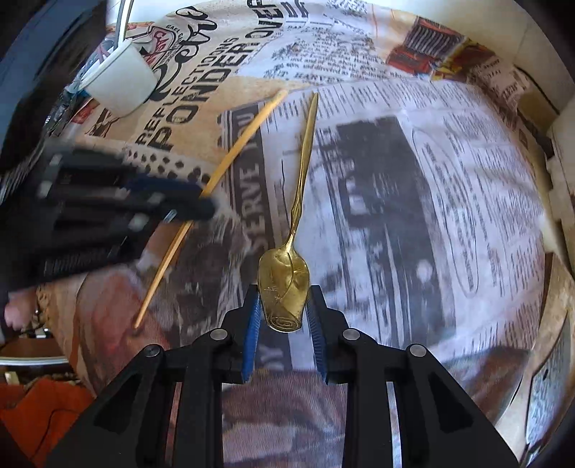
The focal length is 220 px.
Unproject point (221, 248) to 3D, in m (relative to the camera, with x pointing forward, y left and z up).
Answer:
(0.144, 0.040, -0.007)

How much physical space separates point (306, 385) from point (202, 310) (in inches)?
3.31

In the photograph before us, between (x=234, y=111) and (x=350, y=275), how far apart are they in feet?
0.547

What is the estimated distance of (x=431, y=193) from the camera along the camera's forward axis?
0.127 m

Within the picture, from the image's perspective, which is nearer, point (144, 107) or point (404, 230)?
point (404, 230)

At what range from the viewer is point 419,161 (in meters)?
0.133

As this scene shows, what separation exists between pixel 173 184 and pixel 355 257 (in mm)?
120

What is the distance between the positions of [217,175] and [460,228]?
0.183m

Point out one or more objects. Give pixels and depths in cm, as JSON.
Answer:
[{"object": "white cup", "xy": [119, 90], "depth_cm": 17.3}, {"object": "newspaper-print cloth", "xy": [413, 144], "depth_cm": 13.7}, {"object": "gold spoon", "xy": [288, 277], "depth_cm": 11.5}]

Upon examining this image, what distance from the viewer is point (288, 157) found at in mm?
151

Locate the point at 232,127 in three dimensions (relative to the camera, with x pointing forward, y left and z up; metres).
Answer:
(0.169, 0.042, 0.093)

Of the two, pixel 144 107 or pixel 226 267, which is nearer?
pixel 226 267

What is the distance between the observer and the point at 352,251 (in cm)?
12.9

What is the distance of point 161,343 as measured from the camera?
0.450 ft

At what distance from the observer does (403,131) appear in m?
0.141

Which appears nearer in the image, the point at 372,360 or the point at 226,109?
the point at 372,360

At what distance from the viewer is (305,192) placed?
0.465 feet

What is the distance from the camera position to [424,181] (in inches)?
5.09
